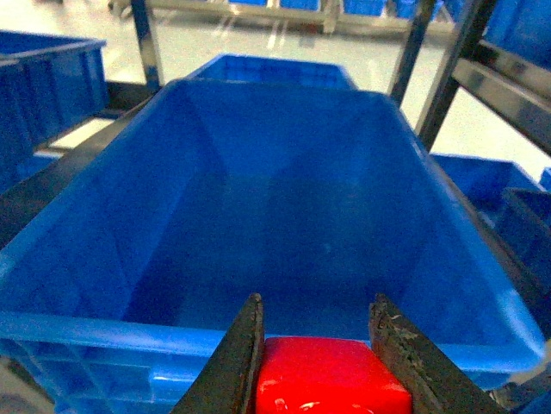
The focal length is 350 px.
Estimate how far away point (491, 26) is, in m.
0.806
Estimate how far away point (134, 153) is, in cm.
36.7
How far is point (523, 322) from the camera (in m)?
0.193
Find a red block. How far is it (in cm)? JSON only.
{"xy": [312, 375], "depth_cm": 7.3}
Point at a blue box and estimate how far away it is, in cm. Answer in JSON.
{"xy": [226, 66], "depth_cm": 91.3}
